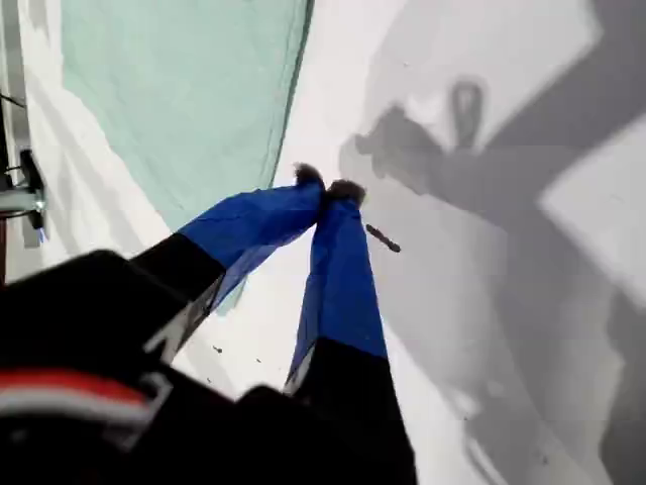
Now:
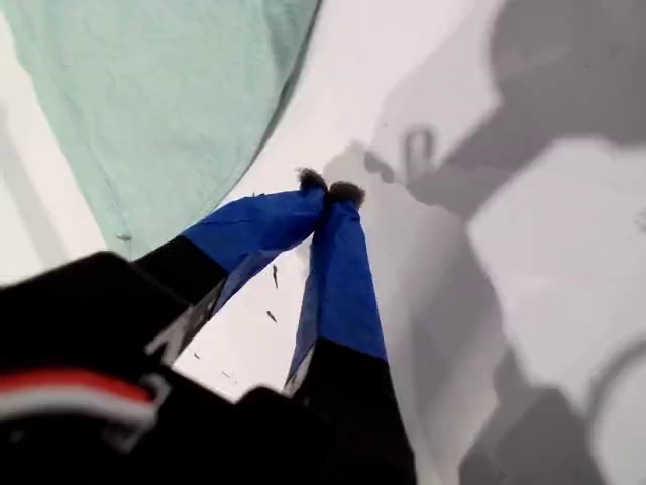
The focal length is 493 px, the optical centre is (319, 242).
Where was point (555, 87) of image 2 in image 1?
out of view
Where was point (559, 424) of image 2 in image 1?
out of view
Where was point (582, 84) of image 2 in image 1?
out of view
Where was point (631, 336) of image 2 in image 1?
out of view
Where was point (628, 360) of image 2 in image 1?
out of view
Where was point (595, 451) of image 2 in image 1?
out of view
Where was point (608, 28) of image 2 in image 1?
out of view
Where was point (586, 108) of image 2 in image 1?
out of view
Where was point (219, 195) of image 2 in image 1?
hidden
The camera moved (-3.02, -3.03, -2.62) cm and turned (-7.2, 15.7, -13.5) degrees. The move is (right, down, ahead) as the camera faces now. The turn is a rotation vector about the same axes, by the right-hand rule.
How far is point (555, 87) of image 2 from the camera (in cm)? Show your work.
In image 1: out of view, so can't triangulate
Depth: about 12.8 cm
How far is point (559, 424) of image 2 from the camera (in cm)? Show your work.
In image 1: out of view, so can't triangulate
Depth: about 14.7 cm
